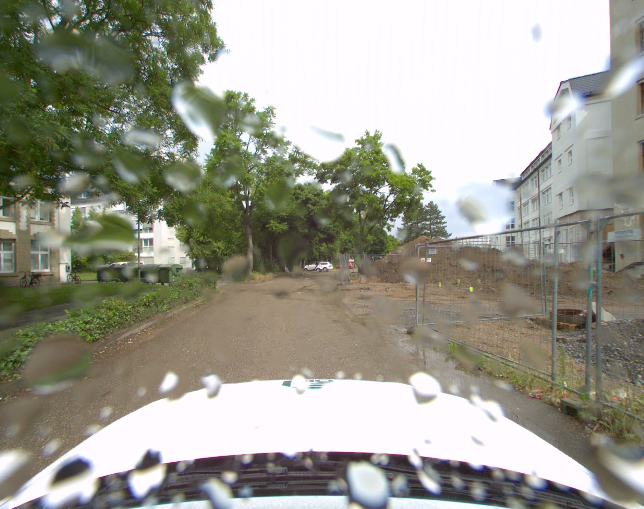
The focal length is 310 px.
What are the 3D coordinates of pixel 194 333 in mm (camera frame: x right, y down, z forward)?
(-2934, 1783, 6996)

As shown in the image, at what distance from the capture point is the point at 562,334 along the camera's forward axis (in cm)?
665

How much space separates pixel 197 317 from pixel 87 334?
3.97 metres

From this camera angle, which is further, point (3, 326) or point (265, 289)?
point (265, 289)

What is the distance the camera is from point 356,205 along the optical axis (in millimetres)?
23068

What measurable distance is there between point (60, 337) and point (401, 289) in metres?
16.2

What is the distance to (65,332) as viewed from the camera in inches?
182

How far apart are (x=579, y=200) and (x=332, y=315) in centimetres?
3502

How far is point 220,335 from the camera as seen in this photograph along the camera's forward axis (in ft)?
22.6

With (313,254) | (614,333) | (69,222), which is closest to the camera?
(614,333)

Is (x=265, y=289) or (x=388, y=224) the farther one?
(x=388, y=224)

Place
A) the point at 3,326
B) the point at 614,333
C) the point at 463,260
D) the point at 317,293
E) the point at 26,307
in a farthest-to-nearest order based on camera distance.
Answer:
the point at 463,260 → the point at 317,293 → the point at 26,307 → the point at 3,326 → the point at 614,333

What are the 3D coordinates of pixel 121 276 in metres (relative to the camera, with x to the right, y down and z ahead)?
(-14.15, 1.55, 21.21)

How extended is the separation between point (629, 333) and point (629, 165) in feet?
76.4

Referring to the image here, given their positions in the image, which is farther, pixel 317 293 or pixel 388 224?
pixel 388 224

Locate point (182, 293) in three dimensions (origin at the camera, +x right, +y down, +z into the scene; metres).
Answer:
(-4.59, 1.26, 10.02)

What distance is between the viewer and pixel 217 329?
7431mm

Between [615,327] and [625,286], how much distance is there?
436 inches

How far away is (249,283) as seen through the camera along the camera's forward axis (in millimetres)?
23254

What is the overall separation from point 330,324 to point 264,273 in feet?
63.6

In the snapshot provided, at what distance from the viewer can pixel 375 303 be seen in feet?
42.0

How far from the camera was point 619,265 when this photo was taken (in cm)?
2267

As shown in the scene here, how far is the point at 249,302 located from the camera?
1273 centimetres
